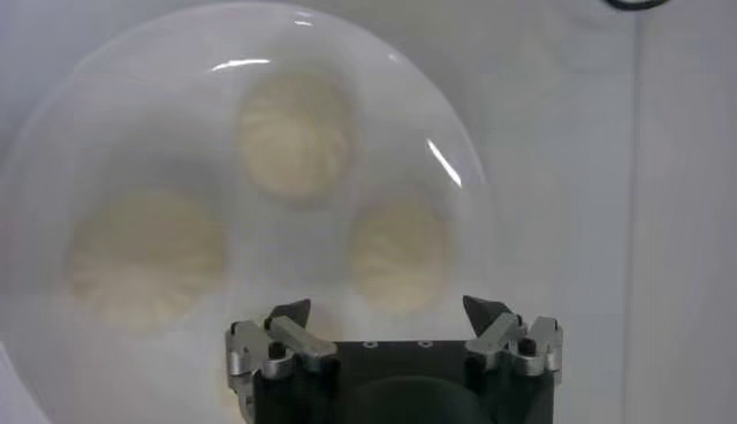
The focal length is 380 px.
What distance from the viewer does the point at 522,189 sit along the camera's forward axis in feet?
1.124

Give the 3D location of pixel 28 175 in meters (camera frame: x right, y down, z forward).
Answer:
(-0.185, -0.023, 0.202)

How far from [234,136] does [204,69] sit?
0.044 metres

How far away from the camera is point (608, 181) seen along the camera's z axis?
38.1cm

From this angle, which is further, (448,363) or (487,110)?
(487,110)

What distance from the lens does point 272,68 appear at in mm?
252

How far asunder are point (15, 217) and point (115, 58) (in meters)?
0.102

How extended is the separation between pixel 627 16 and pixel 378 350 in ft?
1.448

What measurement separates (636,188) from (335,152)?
32.7 cm

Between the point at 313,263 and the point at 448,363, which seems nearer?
the point at 448,363

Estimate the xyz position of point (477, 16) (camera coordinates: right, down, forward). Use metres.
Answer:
(0.092, -0.175, 0.326)

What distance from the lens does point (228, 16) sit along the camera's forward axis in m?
0.232

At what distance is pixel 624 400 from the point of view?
389 mm

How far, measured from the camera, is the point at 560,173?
35.8cm

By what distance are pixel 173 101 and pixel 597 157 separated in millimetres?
376

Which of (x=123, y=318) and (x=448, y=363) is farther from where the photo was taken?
(x=123, y=318)

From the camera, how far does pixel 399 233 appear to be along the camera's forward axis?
0.293 meters

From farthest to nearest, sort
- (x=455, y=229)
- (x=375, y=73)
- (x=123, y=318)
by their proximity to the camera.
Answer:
1. (x=455, y=229)
2. (x=375, y=73)
3. (x=123, y=318)

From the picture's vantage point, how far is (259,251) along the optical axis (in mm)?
258

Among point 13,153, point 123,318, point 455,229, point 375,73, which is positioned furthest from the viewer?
point 455,229

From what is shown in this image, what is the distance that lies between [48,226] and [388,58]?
0.234m

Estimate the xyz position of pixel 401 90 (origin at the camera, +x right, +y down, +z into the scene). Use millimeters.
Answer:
(22, -95, 279)

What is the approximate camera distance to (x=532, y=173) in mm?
347
